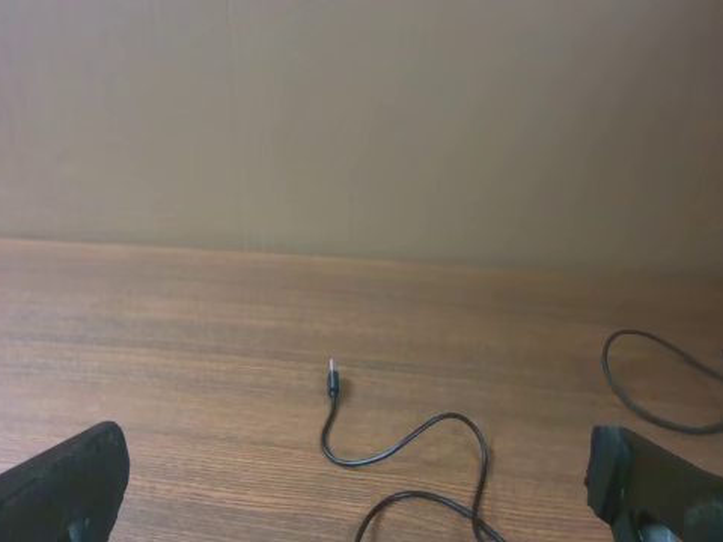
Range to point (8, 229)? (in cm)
69.3cm

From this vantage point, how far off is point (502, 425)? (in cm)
36.9cm

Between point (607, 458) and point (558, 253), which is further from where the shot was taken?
point (558, 253)

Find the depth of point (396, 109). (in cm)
57.5cm

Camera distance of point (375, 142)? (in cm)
59.4cm

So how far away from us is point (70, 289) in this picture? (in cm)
55.2cm

